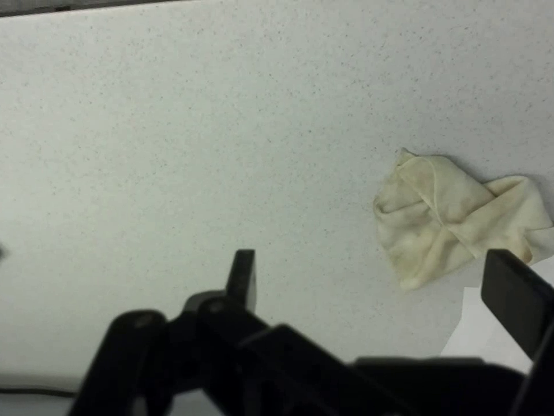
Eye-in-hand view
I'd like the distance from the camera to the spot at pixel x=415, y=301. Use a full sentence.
From the viewpoint of this photo, the spot at pixel x=415, y=301 is 58.1 cm away.

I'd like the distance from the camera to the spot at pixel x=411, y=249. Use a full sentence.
From the viewpoint of this photo, the spot at pixel x=411, y=249 is 53.2 cm away.

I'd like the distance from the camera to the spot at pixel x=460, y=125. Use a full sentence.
From the viewpoint of this photo, the spot at pixel x=460, y=125 is 45.7 cm away.

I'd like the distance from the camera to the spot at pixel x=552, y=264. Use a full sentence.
From the viewpoint of this photo, the spot at pixel x=552, y=264 is 52.0 cm away.

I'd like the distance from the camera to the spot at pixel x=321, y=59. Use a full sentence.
From the viewpoint of this photo, the spot at pixel x=321, y=59 is 44.7 cm away.

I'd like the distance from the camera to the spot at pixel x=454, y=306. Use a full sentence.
From the viewpoint of this photo, the spot at pixel x=454, y=306 is 57.5 cm away.

